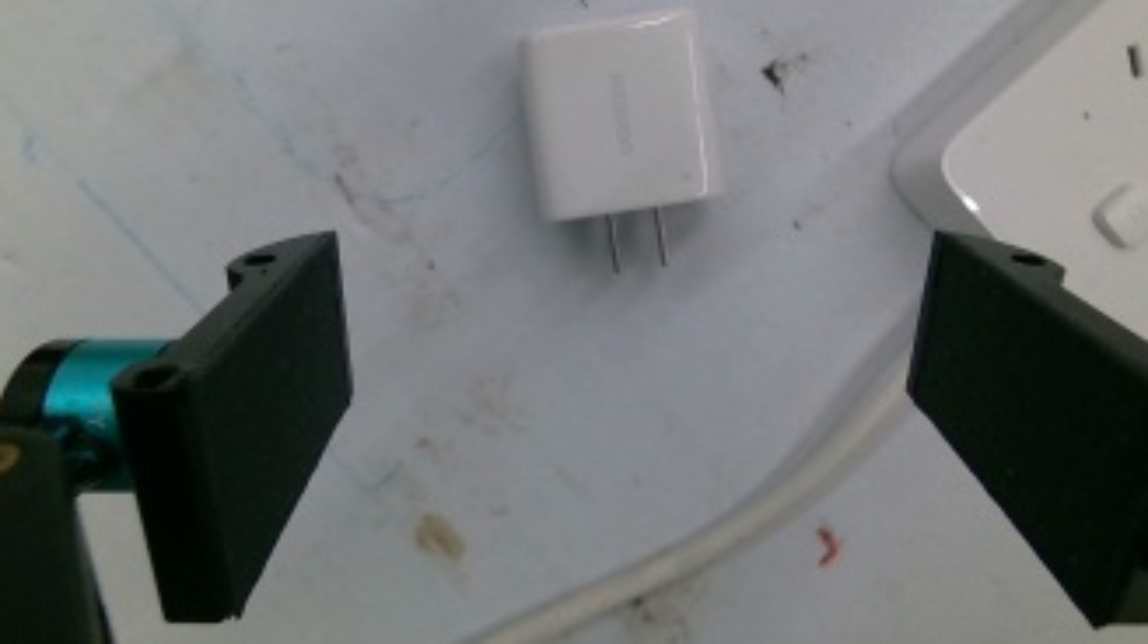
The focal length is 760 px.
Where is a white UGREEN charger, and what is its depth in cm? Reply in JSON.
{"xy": [610, 71], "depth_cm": 18.8}
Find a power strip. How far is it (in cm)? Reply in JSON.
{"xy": [1128, 162], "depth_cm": 18.3}
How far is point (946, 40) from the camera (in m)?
0.212
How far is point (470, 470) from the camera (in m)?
0.218
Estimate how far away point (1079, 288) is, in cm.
18.3
